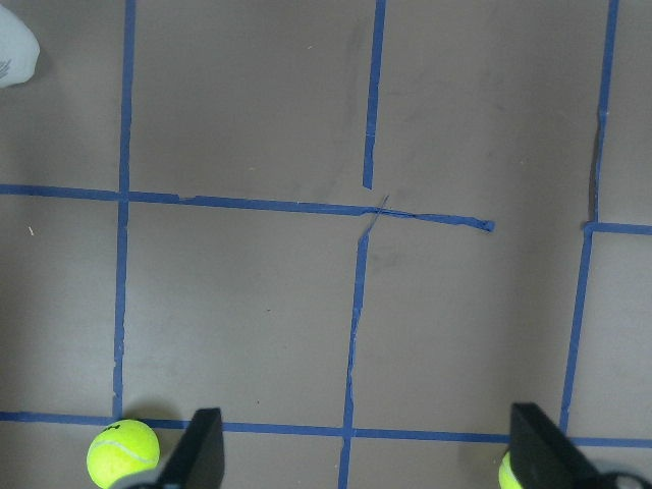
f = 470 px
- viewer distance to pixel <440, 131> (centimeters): 47.9
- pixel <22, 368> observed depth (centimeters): 48.7
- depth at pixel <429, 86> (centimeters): 47.4
